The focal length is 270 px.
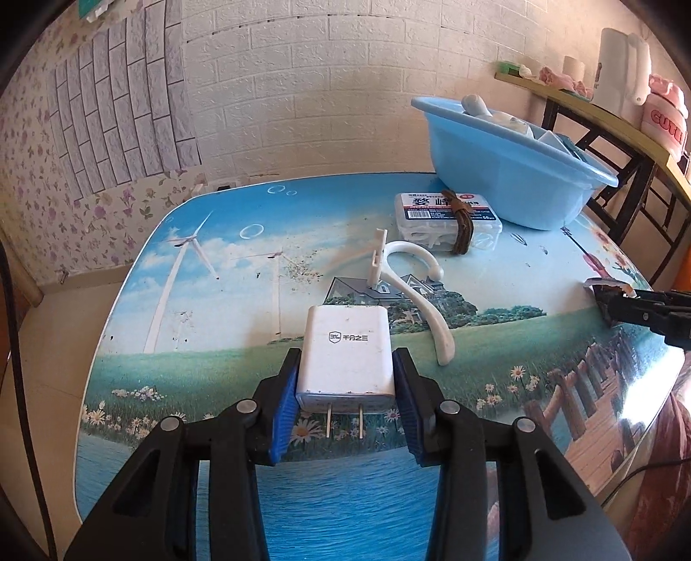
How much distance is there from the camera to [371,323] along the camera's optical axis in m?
0.116

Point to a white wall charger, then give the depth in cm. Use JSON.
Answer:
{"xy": [347, 352], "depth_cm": 10.7}

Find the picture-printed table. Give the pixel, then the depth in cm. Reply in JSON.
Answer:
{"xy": [216, 301], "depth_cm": 15.8}

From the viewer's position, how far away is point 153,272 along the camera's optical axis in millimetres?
181

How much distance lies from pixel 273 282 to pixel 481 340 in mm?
134

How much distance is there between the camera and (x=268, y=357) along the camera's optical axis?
0.433 feet

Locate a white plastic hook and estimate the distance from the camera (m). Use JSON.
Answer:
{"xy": [431, 315], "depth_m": 0.141}

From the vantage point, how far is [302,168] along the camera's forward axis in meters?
0.723

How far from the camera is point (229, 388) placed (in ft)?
0.389

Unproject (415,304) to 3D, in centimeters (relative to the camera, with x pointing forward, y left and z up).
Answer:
(14.9, -3.9, -1.0)

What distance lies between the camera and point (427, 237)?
0.175 m

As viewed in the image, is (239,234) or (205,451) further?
(239,234)

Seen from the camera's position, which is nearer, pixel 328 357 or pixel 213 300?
pixel 328 357

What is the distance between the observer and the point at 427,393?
86 mm

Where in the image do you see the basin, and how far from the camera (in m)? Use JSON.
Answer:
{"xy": [509, 172], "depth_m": 0.178}

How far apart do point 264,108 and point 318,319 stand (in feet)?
2.314

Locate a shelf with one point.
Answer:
[604,117]

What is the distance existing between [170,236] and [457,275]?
25.8 centimetres

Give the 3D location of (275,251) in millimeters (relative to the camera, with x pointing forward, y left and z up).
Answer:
(193, 54, 27)

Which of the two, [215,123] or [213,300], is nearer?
[213,300]

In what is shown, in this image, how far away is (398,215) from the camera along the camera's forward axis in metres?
0.189

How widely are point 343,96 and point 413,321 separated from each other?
68.2 centimetres
